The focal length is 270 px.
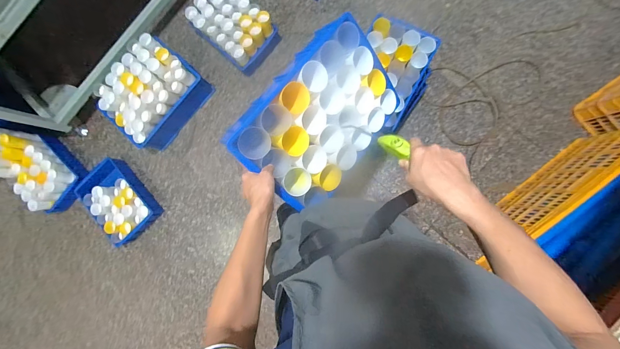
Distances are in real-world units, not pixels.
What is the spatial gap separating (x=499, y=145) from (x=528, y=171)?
0.525 feet

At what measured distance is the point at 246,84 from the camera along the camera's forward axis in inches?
53.04

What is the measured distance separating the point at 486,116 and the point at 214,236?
142.7 centimetres

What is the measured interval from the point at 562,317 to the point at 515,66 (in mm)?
1299

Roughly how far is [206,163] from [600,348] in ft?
4.515

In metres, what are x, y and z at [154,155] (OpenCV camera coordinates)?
(-0.815, -0.097, 1.393)

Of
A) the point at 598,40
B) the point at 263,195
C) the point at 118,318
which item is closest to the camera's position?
the point at 263,195

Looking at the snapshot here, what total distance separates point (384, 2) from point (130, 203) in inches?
62.70

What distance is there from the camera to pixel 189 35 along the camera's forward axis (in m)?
1.406

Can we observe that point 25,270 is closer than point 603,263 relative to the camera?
No

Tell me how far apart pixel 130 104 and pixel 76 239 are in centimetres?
82.3

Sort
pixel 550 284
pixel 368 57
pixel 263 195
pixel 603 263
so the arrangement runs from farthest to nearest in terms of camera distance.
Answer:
pixel 603 263 > pixel 368 57 > pixel 263 195 > pixel 550 284

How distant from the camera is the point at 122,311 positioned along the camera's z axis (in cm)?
135.0

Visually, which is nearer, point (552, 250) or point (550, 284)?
point (550, 284)

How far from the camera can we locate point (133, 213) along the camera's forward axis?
50.75 inches

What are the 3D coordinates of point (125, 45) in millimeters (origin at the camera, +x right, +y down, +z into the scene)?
(-837, -584, 1209)

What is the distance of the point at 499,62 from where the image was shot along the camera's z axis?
1210 millimetres

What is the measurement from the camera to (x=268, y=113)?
609mm

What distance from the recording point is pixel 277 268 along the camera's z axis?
0.475m

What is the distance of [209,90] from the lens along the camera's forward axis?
1.361 metres

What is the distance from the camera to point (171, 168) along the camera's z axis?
1.392 m

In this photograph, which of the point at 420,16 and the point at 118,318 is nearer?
the point at 420,16

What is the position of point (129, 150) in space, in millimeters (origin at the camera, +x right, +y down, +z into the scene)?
(-970, -130, 1433)
